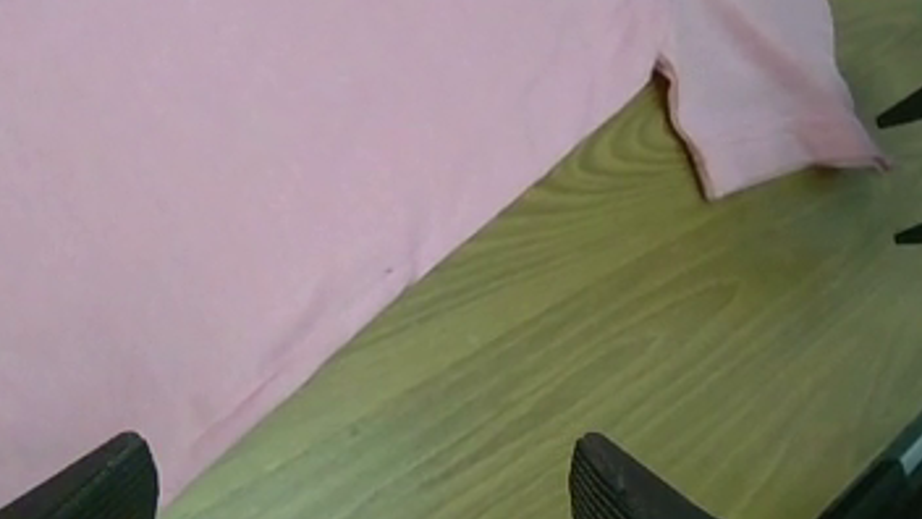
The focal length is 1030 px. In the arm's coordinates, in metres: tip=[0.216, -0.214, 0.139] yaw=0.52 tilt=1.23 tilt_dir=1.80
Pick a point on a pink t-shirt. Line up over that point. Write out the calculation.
Pink t-shirt: pixel (35, 66)
Spot straight below the gripper: (46, 510)
Error right in the picture ≈ -0.014 m
Error up in the picture ≈ 0.110 m
Picture right, in the arm's axes = (cos(yaw), sin(yaw)) = (cos(0.52), sin(0.52)) = (0.868, 0.497)
Picture up, in the arm's axes = (-sin(yaw), cos(yaw)) = (-0.497, 0.868)
Move = error right · picture right + error up · picture up = -0.014 · (0.868, 0.497) + 0.110 · (-0.497, 0.868) = (-0.067, 0.089) m
New position = tip + move = (0.216, -0.214) + (-0.067, 0.089) = (0.149, -0.125) m
Distance to move = √((-0.067)² + 0.089²) = 0.111 m
Lined up to begin with (within 0.02 m)? 0.111 ≥ 0.02, so no
